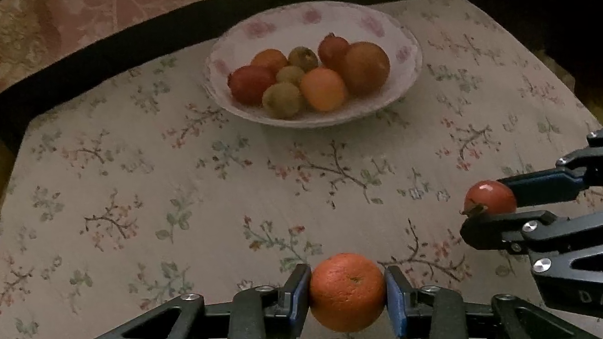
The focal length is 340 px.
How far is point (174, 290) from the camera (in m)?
0.182
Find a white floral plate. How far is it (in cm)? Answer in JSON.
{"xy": [290, 26], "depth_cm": 31.2}
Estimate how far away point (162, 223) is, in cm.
20.6
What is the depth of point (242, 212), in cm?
21.4
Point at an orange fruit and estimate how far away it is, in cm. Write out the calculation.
Location: (346, 285)
Edge pixels: (347, 253), (347, 332)
Size in pixels = 332 - 253 = 79 px
True size ≈ 3.4 cm
Depth = focal length × true size / size in pixels = 340 × 3.4 / 79 = 14.6 cm
